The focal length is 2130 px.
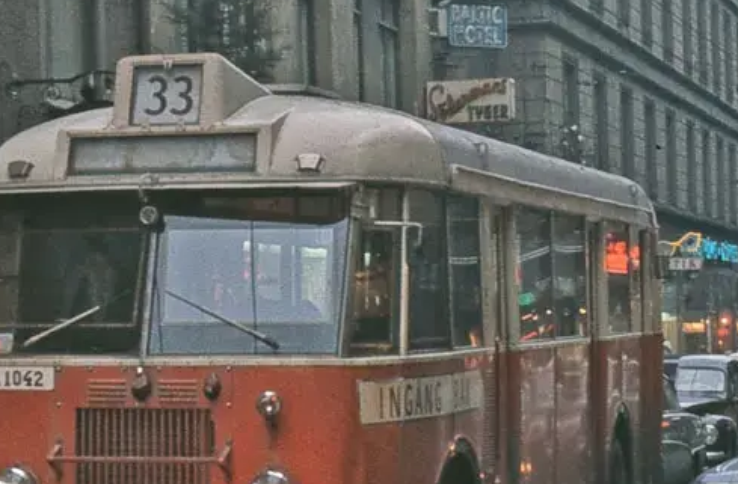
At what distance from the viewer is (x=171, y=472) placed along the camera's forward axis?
10745 mm

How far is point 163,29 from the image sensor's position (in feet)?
82.5

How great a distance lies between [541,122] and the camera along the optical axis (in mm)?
43316

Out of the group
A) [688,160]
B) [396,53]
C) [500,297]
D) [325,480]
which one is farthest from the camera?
[688,160]

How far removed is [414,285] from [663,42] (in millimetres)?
46155

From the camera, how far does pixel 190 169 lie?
11.1 metres

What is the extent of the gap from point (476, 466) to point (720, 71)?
182 feet

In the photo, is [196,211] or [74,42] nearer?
[196,211]

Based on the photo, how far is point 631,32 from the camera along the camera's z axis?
5233cm

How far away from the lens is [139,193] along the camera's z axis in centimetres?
1111

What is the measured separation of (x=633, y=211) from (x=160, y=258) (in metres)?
7.55

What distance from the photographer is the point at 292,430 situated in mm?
10577

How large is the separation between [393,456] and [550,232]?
4018 mm

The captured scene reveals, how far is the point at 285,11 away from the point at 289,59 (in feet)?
2.24

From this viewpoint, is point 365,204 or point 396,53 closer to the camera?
point 365,204

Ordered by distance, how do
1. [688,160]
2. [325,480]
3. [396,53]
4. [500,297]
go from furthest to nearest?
[688,160], [396,53], [500,297], [325,480]

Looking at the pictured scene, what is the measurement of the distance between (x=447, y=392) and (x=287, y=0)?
57.5 feet

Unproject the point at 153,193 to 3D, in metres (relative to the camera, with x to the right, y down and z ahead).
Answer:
(-1.13, -0.25, 11.12)

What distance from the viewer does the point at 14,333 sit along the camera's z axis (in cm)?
1124

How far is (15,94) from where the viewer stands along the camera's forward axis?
21.7 m

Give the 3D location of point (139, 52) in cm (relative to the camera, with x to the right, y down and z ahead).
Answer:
(-265, -220, 2458)

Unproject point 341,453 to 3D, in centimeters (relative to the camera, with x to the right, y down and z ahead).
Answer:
(-14, 105, 1056)
